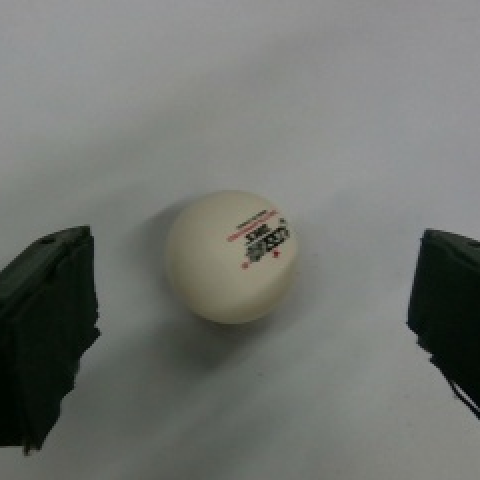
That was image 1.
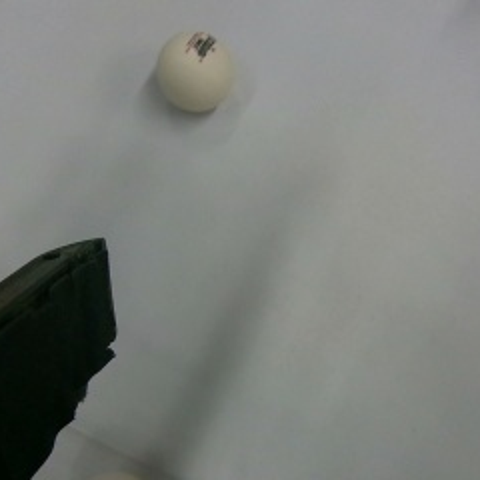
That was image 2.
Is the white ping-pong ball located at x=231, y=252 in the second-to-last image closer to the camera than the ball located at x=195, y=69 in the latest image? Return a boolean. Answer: true
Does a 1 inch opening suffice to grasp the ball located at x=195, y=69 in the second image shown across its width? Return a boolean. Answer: false
